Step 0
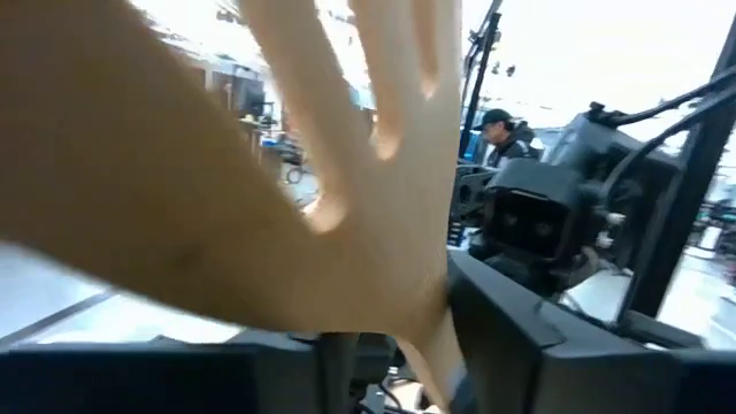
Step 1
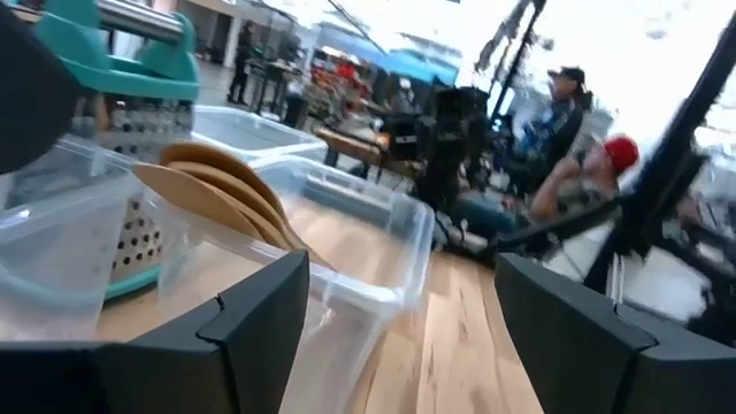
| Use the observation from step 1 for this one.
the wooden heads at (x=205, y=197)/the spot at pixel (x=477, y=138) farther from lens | the spot at pixel (x=477, y=138) |
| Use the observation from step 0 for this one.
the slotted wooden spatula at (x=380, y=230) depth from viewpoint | 0.3 feet |
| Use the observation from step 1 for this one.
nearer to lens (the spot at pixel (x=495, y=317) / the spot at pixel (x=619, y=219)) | the spot at pixel (x=495, y=317) |
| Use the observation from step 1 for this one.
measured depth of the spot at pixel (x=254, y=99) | 16.6 feet |
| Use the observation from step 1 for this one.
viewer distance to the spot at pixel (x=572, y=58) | 12.8 feet |
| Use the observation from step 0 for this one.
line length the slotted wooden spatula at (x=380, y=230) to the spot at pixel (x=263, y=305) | 0.1 feet |
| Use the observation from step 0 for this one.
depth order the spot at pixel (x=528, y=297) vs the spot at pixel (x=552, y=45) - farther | the spot at pixel (x=552, y=45) |
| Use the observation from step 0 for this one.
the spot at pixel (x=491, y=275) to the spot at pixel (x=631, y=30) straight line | 12.8 feet |
